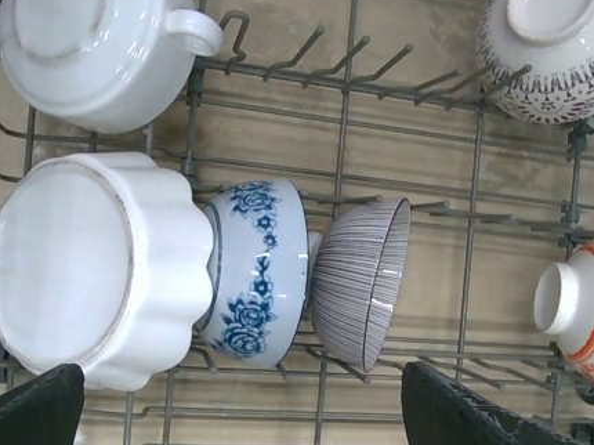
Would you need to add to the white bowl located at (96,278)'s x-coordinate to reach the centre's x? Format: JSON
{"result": "yes"}

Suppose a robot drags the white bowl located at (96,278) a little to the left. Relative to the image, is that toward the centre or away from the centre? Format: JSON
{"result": "away from the centre"}

